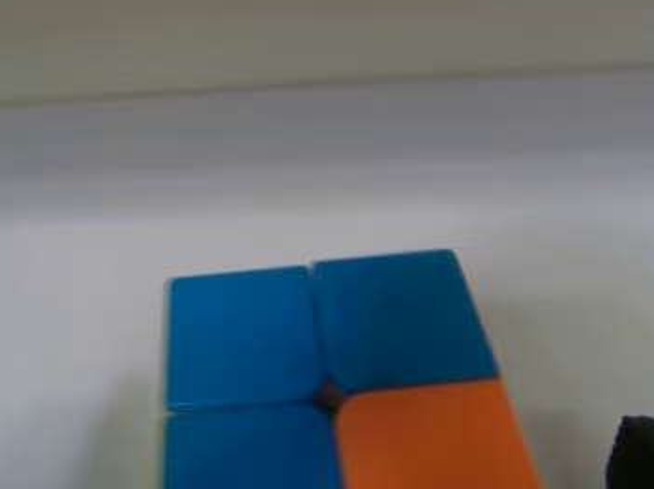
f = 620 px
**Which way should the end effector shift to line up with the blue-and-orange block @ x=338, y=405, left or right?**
The answer is right.

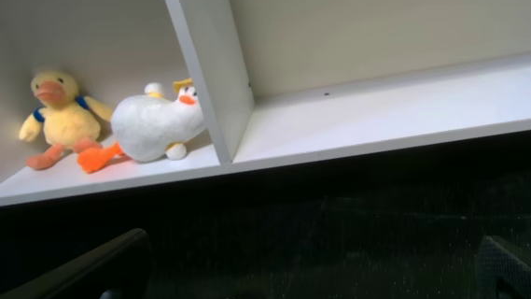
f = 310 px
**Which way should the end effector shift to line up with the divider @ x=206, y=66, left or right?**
The answer is left.

